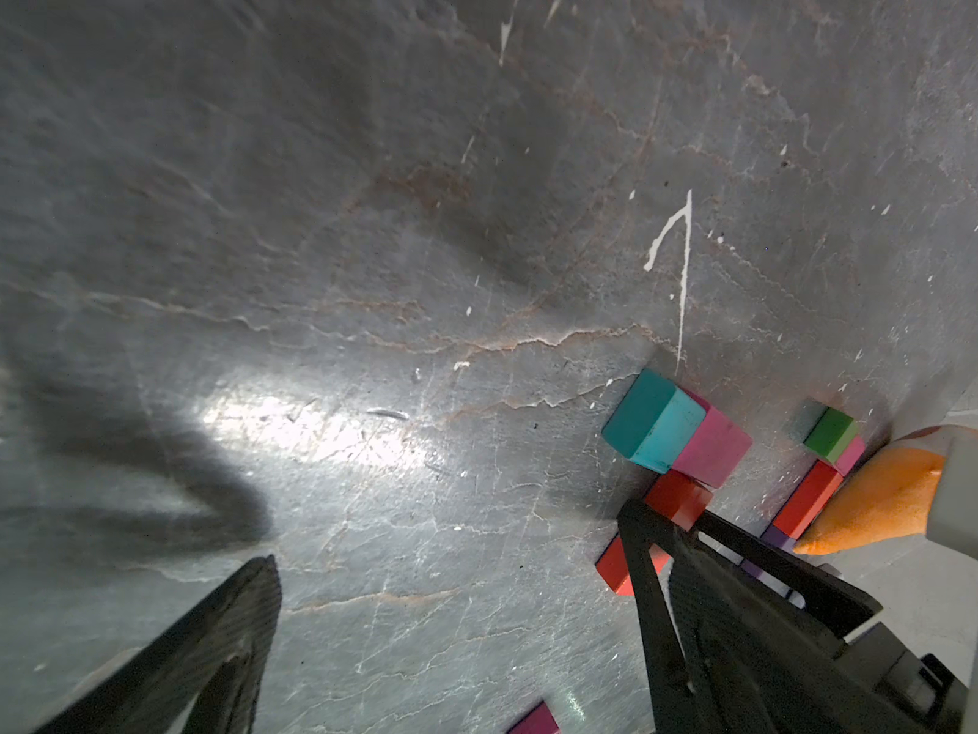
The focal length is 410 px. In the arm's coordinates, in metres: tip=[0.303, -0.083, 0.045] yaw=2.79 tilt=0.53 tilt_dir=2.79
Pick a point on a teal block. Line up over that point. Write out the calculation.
Teal block: at (654, 421)
Where the gripper would land: (420, 492)
Error right in the picture ≈ 0.081 m
Error up in the picture ≈ 0.004 m
Picture right, in the arm's axes = (cos(yaw), sin(yaw)) = (cos(2.79), sin(2.79)) = (-0.939, 0.344)
Picture up, in the arm's axes = (-sin(yaw), cos(yaw)) = (-0.344, -0.939)
Move = error right * picture right + error up * picture up = 0.081 * (-0.939, 0.344) + 0.004 * (-0.344, -0.939) = (-0.077, 0.024) m
Target = tip + move = (0.303, -0.083) + (-0.077, 0.024) = (0.226, -0.059) m
Length of the move = sqrt((-0.077)^2 + 0.024^2) = 0.081 m
Lined up already (within 0.02 m)? 0.081 >= 0.02, so no
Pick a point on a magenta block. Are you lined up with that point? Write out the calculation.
Magenta block: at (716, 449)
Where the gripper would land: (420, 492)
Error right in the picture ≈ 0.128 m
Error up in the picture ≈ -0.027 m (measured parallel to the ground, though from here the point appears above the landing spot)
Picture right, in the arm's axes = (cos(yaw), sin(yaw)) = (cos(2.79), sin(2.79)) = (-0.939, 0.344)
Picture up, in the arm's axes = (-sin(yaw), cos(yaw)) = (-0.344, -0.939)
Move = error right * picture right + error up * picture up = 0.128 * (-0.939, 0.344) + (-0.027) * (-0.344, -0.939) = (-0.111, 0.069) m
Target = tip + move = (0.303, -0.083) + (-0.111, 0.069) = (0.192, -0.014) m
Length of the move = sqrt((-0.111)^2 + 0.069^2) = 0.131 m
Lined up (within 0.02 m)? 0.131 >= 0.02, so no
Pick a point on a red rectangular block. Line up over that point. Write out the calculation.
Red rectangular block: at (821, 480)
Where the gripper would land: (420, 492)
Error right in the picture ≈ 0.321 m
Error up in the picture ≈ -0.140 m (measured parallel to the ground, though from here the point appears above the landing spot)
Picture right, in the arm's axes = (cos(yaw), sin(yaw)) = (cos(2.79), sin(2.79)) = (-0.939, 0.344)
Picture up, in the arm's axes = (-sin(yaw), cos(yaw)) = (-0.344, -0.939)
Move = error right * picture right + error up * picture up = 0.321 * (-0.939, 0.344) + (-0.140) * (-0.344, -0.939) = (-0.253, 0.242) m
Target = tip + move = (0.303, -0.083) + (-0.253, 0.242) = (0.050, 0.159) m
Length of the move = sqrt((-0.253)^2 + 0.242^2) = 0.350 m
Lined up already (within 0.02 m)? 0.350 >= 0.02, so no
